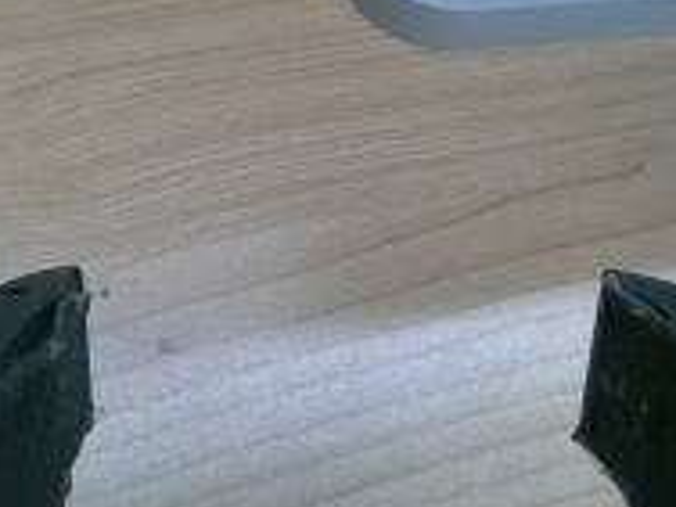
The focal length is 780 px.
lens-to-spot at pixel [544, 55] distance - 21.0 cm
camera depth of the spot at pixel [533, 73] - 20.5 cm
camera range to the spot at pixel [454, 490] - 13.8 cm
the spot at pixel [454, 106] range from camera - 19.3 cm
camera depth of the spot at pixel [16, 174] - 15.6 cm
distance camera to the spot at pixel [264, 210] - 16.4 cm
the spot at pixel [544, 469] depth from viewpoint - 14.4 cm
